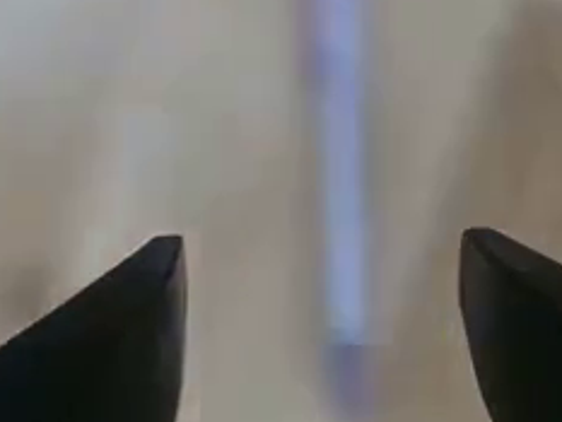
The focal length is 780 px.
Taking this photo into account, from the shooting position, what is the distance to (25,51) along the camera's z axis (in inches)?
7.67

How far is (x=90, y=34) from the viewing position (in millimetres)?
194

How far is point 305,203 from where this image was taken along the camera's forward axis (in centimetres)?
20.5

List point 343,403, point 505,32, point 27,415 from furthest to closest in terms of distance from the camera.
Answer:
point 343,403, point 505,32, point 27,415

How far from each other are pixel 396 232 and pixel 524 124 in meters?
0.043

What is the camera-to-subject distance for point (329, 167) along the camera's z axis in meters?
0.203

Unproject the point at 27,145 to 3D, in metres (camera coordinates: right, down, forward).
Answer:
(-0.066, -0.017, 0.200)

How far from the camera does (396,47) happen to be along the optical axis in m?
0.196

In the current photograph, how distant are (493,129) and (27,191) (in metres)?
0.122

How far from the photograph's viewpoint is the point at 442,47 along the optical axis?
19.7 centimetres

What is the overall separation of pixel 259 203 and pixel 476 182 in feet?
0.185

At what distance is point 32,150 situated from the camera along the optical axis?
7.90 inches

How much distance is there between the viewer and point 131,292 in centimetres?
8.5

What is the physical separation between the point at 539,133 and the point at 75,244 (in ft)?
0.406

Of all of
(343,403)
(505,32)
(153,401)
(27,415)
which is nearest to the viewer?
(27,415)

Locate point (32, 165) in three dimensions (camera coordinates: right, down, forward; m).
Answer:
(-0.065, -0.012, 0.202)

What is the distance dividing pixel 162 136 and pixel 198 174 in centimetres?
1.4

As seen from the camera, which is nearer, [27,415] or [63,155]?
[27,415]

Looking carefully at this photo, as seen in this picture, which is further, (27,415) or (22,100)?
(22,100)

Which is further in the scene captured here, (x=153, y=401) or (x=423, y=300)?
(x=423, y=300)

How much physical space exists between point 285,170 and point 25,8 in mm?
79

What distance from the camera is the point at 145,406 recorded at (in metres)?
0.083

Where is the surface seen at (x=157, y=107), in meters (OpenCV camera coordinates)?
(-0.032, -0.027, 0.199)
